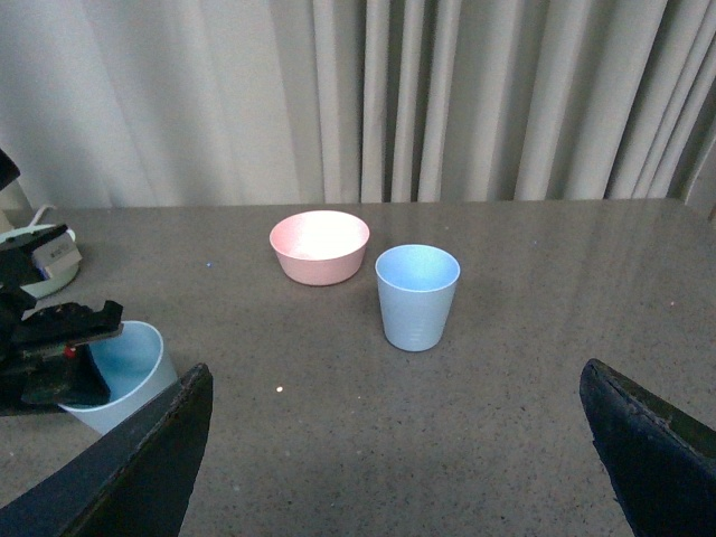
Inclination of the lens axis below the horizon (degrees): 33
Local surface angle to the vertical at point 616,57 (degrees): 4
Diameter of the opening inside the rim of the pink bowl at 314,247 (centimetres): 11.6
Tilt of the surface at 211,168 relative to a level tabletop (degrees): 86
